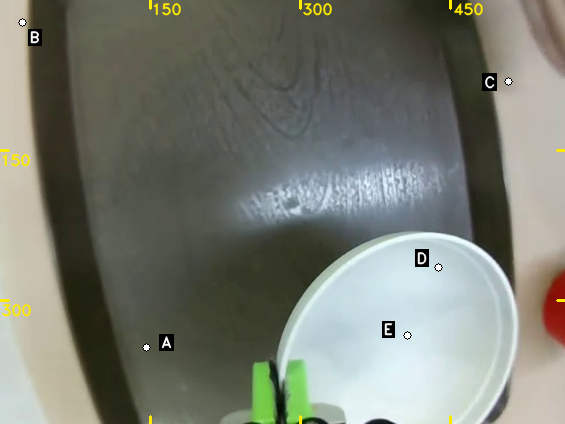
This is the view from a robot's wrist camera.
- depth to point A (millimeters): 239
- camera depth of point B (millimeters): 217
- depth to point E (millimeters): 158
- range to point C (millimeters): 267
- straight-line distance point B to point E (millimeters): 302
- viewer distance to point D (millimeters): 149
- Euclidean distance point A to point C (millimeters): 325
